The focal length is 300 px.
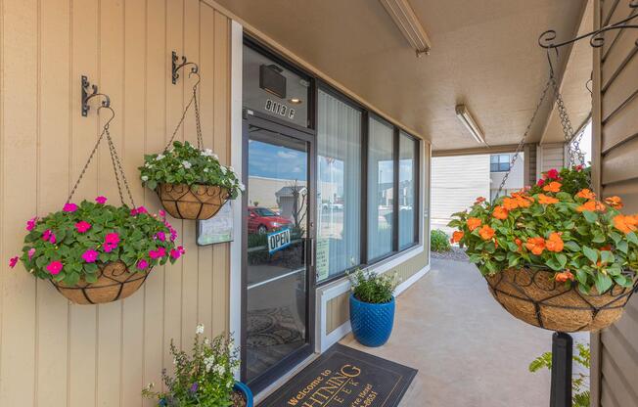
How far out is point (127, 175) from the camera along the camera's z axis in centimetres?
145

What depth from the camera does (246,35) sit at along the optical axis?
2096mm

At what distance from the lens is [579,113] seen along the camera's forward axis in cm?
388

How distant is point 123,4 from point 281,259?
1864mm

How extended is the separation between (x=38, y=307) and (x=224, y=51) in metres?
1.63

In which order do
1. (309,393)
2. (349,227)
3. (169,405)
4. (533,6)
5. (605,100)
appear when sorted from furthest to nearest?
(349,227) > (309,393) > (533,6) > (169,405) > (605,100)

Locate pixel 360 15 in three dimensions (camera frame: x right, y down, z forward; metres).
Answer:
(0.26, -1.16, 1.86)

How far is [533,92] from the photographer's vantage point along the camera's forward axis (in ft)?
10.3

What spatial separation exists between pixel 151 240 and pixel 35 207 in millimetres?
475

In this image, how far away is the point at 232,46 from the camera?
1.95 meters

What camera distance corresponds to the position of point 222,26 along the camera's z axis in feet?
6.22

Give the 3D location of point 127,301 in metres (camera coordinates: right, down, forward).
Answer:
(-0.92, 0.47, 1.45)

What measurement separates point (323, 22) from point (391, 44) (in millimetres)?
563

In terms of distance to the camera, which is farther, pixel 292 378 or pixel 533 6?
pixel 292 378

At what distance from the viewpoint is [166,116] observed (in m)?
1.61

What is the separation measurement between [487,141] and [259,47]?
5.04m

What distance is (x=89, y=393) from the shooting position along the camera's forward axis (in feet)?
4.33

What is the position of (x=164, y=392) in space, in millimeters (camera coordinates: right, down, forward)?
(-816, 1002, 1601)

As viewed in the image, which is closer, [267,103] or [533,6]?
[533,6]

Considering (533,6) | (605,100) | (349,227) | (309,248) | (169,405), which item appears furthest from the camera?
(349,227)

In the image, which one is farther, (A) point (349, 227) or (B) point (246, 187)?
(A) point (349, 227)

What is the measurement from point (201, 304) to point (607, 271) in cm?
181

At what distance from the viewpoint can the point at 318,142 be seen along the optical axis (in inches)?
115
